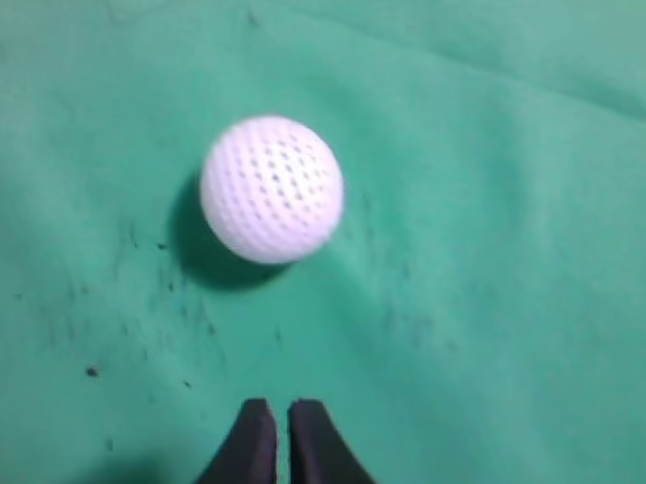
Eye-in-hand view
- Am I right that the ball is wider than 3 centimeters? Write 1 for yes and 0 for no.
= 1
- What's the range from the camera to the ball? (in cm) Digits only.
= 17.6
